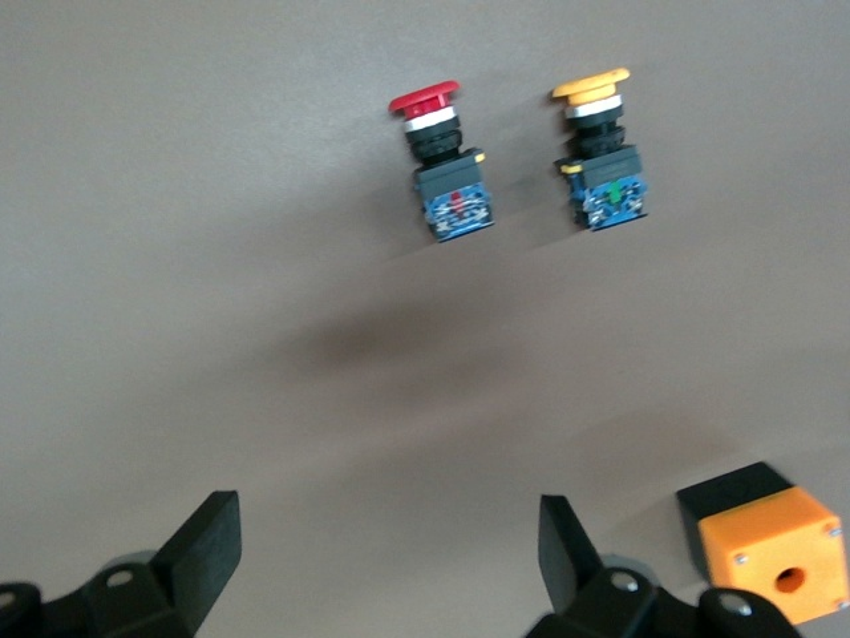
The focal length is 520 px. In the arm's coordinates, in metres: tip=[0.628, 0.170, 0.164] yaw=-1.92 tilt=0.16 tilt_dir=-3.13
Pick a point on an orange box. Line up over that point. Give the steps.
Orange box: at (770, 538)
Where the gripper would land: (392, 344)
Offset right in the picture ≈ 0.234 m
Offset up in the picture ≈ -0.117 m
Picture right, in the arm's axes = (cos(yaw), sin(yaw)) = (cos(-1.92), sin(-1.92)) = (-0.342, -0.940)
Picture up, in the arm's axes = (-sin(yaw), cos(yaw)) = (0.940, -0.342)
Move = offset right × picture right + offset up × picture up = 0.234 × (-0.342, -0.940) + (-0.117) × (0.940, -0.342) = (-0.190, -0.180) m
New position = tip + move = (0.628, 0.170) + (-0.190, -0.180) = (0.438, -0.010) m
Distance to move = √((-0.190)² + (-0.180)²) = 0.262 m
Lined up to begin with (within 0.02 m)? 0.262 ≥ 0.02, so no
